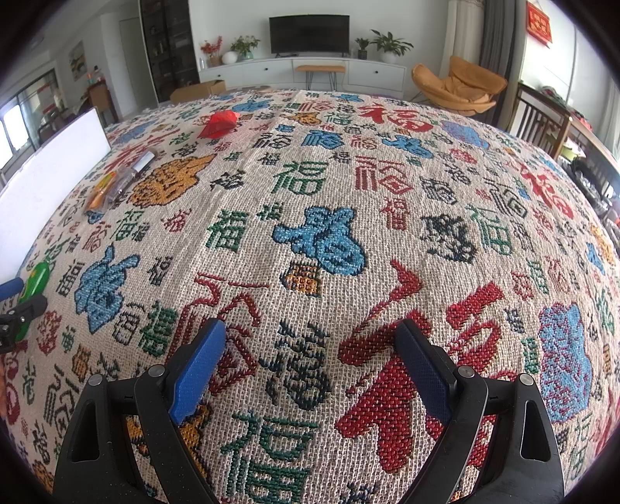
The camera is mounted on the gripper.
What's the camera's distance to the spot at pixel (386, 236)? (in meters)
Looks like 0.156 meters.

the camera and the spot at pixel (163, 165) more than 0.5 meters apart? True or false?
false

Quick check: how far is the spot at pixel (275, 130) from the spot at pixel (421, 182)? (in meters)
Approximately 0.184 meters.

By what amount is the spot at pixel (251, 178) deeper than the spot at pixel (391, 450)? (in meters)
0.125 meters farther.

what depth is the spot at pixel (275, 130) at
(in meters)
I'd estimate 0.267 meters.

